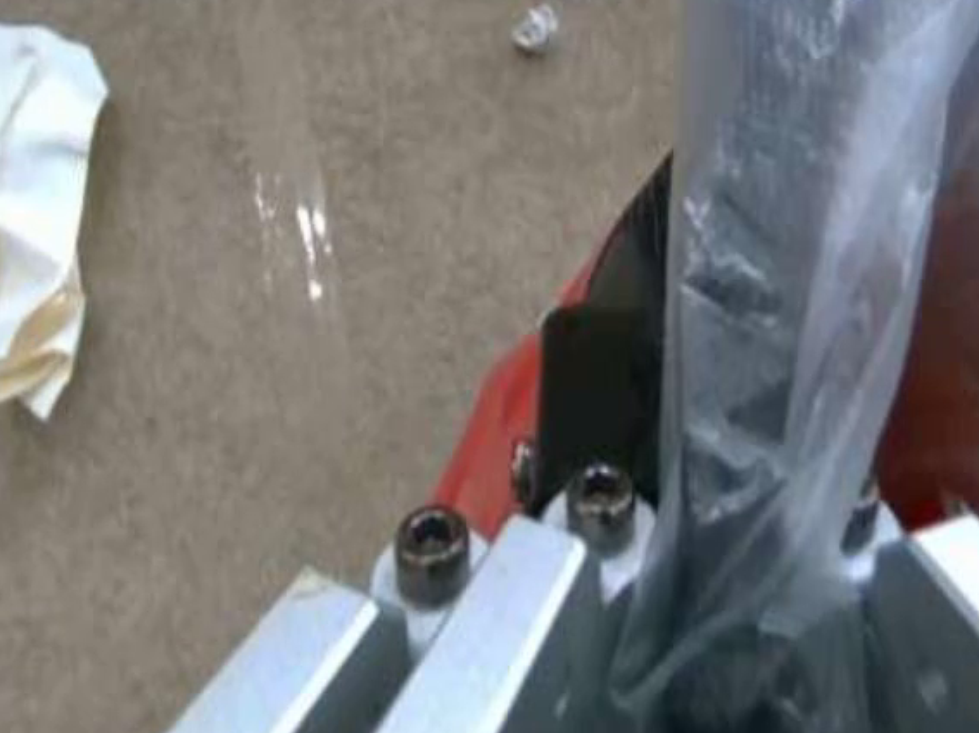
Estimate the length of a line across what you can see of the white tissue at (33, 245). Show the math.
Actual size ≈ 20.7 cm
Edge pixels: (13, 27), (50, 413)
Apparent size = sqrt((50 - 13)^2 + (413 - 27)^2) = 388 px
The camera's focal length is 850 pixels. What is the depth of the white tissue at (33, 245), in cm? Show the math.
Depth = focal length * actual size / apparent size = 850 * 20.7 / 388 = 45.3 cm
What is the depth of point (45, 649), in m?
0.401
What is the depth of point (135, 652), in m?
0.406
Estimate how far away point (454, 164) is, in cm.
56.1
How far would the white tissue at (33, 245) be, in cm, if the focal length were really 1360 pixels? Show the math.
Depth = focal length * actual size / apparent size = 1360 * 20.7 / 388 = 72.6 cm
